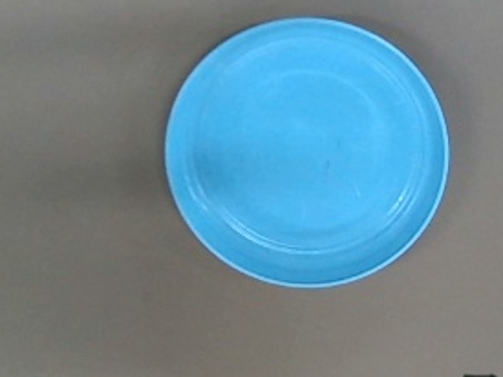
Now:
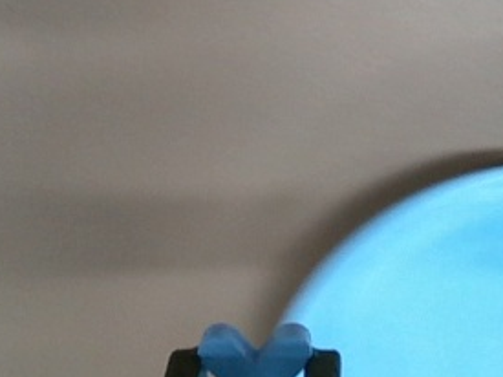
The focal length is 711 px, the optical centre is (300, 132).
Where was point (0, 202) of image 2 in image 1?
[32, 67]
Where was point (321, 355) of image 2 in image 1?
on the gripper
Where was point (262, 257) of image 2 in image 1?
[163, 88]
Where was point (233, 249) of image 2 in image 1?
[148, 85]
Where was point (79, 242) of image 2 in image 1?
[71, 86]
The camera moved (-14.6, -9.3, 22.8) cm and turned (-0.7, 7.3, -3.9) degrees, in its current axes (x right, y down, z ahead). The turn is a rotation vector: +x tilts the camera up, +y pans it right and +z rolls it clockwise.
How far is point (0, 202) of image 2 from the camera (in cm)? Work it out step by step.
In image 1: (32, 67)
Lens distortion: small
Corrected for the turn = (32, 67) rotated by (0.7, -7.3, 3.9) degrees = (-72, 32)
Disparity in y = 32 - 202 = -170 px
Pixels from centre = 32 - 132 = -100 px
Depth = (focal length * move down - pixels from centre * move ahead) / disparity = (711 * (-9.3) - (-100) * 22.8) / (-170) = (-6612.3 - (-2280)) / (-170) = -4332.3 / (-170) = 25.5 cm
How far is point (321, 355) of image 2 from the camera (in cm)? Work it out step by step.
In image 1: it moves with the camera, so can't triangulate
Estimated depth ≈ 15.2 cm
